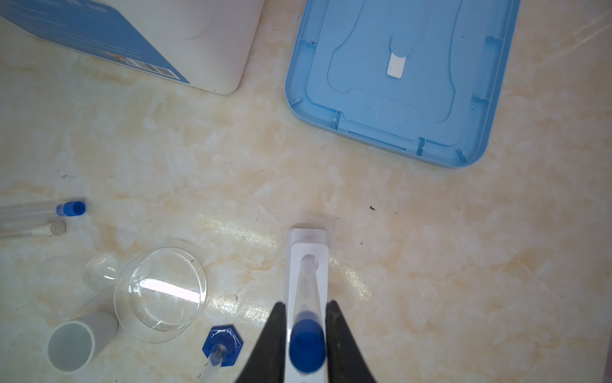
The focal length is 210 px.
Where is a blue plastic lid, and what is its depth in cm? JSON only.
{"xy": [398, 67], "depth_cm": 26.1}
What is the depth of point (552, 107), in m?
0.270
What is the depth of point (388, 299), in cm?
25.0
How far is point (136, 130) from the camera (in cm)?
25.4
